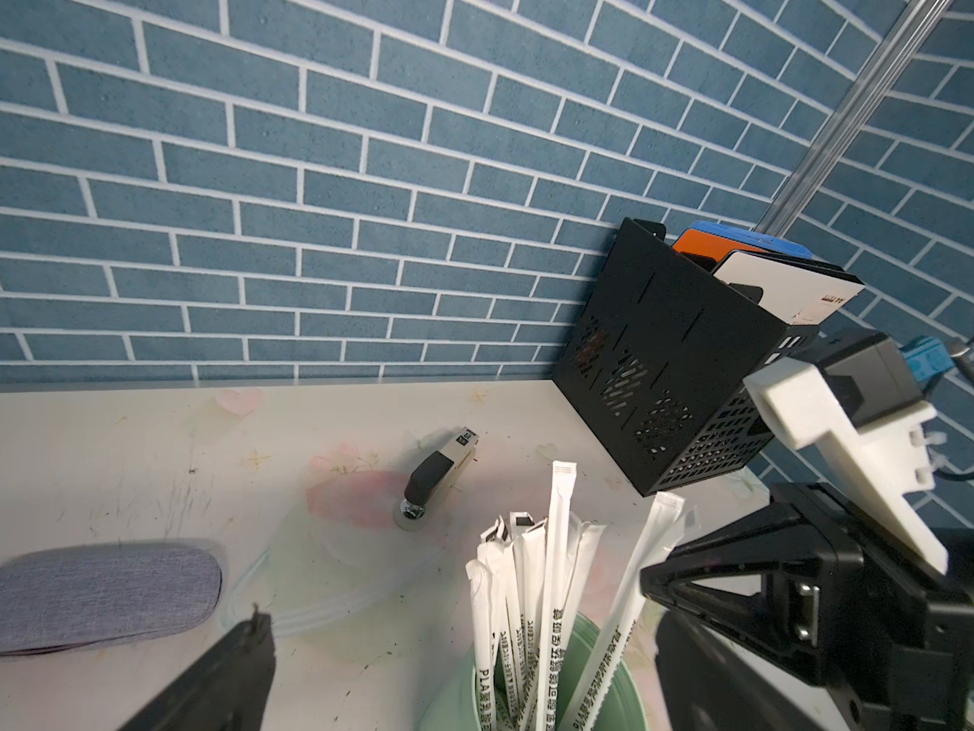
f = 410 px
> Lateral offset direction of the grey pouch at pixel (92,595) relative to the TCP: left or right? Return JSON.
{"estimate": "left"}
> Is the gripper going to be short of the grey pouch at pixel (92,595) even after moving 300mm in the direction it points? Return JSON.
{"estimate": false}
